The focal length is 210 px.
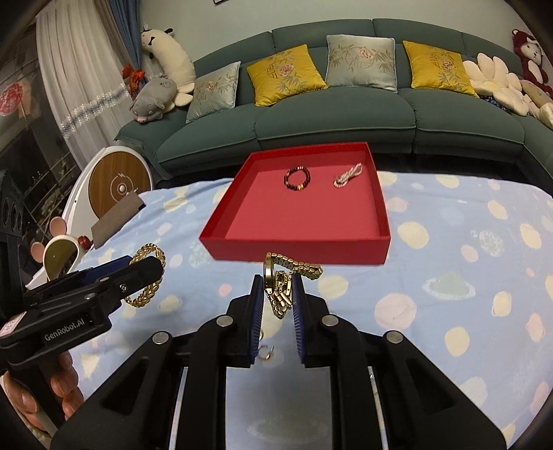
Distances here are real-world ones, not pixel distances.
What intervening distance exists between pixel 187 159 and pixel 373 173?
1.054 meters

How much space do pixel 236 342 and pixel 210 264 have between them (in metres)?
0.251

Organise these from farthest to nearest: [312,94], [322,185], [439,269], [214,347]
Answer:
[312,94] > [322,185] > [439,269] > [214,347]

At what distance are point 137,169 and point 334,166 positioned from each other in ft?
3.927

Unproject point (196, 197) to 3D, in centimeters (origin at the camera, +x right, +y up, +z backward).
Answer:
(-18.3, 6.1, -46.1)

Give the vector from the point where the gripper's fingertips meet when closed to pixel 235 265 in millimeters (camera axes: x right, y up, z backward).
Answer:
(-58, -21, -163)

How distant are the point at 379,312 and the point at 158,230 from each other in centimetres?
43.7

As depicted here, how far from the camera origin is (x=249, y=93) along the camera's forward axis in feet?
3.915

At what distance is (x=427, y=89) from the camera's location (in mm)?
716

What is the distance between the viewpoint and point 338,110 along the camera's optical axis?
763 mm

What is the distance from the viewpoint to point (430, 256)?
21.5 cm

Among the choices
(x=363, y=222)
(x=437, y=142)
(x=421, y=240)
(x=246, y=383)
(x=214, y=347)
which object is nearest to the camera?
(x=214, y=347)

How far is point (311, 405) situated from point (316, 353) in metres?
0.144

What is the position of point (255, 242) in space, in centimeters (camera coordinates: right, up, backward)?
(-2.5, -2.2, -25.0)

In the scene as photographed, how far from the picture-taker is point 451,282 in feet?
0.592

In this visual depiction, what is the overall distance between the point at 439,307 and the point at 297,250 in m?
0.180

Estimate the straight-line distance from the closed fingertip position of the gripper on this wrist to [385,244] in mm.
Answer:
137

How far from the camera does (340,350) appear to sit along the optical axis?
2.40 inches

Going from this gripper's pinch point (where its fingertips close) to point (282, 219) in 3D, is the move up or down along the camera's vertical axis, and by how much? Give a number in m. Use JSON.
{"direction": "up", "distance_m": 0.044}

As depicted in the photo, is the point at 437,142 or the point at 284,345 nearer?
the point at 284,345

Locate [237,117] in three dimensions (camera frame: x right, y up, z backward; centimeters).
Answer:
(-19.9, 54.9, -98.5)

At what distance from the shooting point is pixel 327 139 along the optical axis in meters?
0.812

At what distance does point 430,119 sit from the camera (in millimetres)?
610

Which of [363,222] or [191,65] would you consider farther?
[191,65]

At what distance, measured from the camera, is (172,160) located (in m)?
1.116

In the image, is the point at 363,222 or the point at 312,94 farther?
the point at 312,94

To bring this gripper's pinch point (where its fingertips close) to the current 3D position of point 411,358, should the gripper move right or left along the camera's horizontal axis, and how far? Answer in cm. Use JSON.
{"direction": "right", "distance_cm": 4.6}
